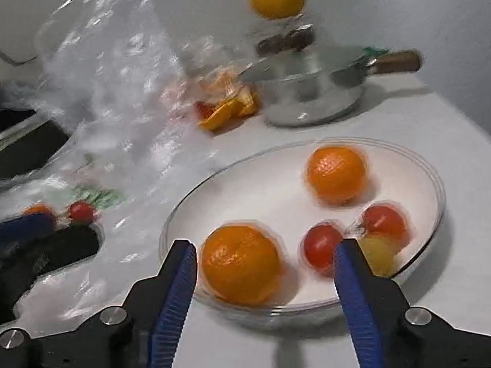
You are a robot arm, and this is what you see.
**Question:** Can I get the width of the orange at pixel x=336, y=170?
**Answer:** 4.2 cm

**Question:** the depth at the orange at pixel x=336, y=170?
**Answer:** 23.1 cm

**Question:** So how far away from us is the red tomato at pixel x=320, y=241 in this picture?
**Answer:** 17.9 cm

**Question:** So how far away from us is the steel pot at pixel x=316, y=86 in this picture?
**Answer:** 39.0 cm

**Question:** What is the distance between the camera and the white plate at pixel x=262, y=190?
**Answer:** 28.3 cm

